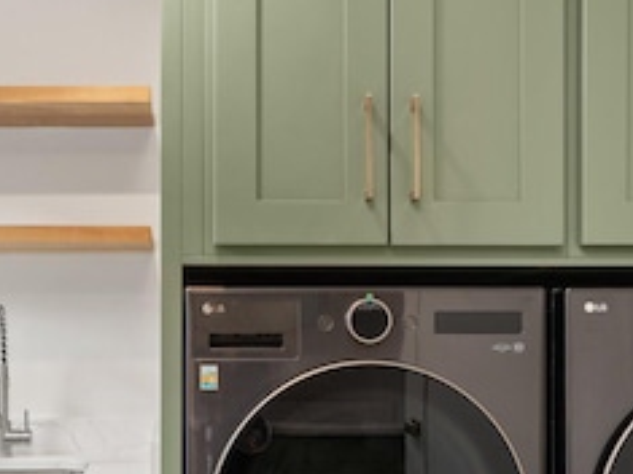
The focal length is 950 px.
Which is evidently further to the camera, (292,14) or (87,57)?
(87,57)

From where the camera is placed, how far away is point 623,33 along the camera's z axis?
1.83 meters

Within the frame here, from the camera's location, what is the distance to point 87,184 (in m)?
2.61

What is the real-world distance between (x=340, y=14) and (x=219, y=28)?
22 cm

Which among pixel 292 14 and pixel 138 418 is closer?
pixel 292 14

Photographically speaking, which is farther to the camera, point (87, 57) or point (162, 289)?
point (87, 57)

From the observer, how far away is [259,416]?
163 cm

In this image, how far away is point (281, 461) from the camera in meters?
1.63

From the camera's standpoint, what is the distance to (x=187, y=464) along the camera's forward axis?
1620 mm

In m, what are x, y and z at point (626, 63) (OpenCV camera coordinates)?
(0.54, -0.30, 1.82)

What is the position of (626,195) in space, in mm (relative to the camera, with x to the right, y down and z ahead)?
(545, -66, 1792)

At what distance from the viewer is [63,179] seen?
2.60 meters

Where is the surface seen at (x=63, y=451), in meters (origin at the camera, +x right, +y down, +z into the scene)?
(-0.69, 0.58, 2.49)

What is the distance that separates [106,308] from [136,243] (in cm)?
29

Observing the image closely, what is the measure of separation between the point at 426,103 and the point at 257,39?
0.32m

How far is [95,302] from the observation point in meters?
2.57

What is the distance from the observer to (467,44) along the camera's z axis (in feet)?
5.89

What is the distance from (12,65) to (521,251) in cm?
155

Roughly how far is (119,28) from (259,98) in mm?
1086

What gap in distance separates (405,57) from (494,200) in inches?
11.8

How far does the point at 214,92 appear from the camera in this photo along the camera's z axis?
1721 millimetres
